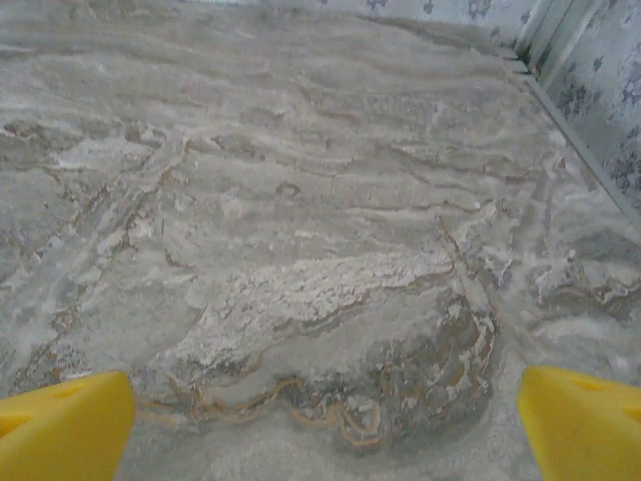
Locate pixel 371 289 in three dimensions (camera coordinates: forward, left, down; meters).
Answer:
(0.208, -0.026, 0.026)

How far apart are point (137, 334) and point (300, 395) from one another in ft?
0.261

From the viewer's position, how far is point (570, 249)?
245 millimetres

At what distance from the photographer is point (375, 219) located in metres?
0.240

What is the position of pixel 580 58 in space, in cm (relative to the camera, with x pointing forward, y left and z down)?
(40.5, -27.1, -19.1)

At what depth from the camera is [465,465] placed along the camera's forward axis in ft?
0.526

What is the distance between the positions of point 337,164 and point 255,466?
0.185m

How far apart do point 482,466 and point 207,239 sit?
169 millimetres

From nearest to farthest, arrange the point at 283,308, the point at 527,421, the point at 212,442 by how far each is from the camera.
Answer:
the point at 527,421 < the point at 212,442 < the point at 283,308

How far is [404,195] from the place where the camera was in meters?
0.255

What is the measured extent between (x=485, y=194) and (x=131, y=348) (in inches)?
9.10

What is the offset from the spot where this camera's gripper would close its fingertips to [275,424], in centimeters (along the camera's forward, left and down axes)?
(6.8, 2.0, 4.1)

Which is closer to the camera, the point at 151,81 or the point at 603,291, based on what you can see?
the point at 603,291

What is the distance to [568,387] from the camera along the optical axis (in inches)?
3.06

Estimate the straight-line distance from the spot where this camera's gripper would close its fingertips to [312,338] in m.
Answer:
0.095

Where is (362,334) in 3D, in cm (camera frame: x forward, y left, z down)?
(19.1, -2.0, 4.6)

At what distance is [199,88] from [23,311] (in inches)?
7.83

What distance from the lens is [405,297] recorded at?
0.681ft

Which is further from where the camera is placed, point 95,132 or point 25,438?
point 95,132

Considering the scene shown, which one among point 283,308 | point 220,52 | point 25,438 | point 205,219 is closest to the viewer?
point 25,438

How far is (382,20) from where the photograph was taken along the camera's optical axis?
421mm

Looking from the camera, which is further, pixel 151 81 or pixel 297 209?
pixel 151 81

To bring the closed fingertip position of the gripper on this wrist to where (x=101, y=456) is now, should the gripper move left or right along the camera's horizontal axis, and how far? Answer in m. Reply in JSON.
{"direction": "left", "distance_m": 0.048}

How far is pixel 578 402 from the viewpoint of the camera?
0.242 feet

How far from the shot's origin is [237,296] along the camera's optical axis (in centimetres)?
19.6

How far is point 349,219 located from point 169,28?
265mm

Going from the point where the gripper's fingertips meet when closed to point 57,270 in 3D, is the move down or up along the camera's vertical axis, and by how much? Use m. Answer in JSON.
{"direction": "up", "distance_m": 0.021}
